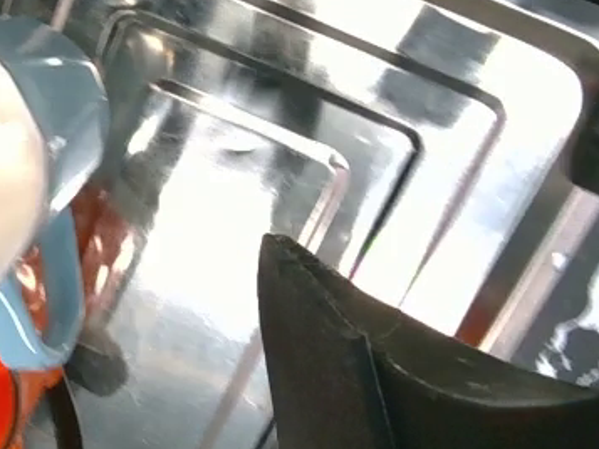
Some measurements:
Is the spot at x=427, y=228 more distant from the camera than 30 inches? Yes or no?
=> No
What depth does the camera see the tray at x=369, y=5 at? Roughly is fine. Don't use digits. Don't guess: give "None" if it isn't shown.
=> Eleven inches
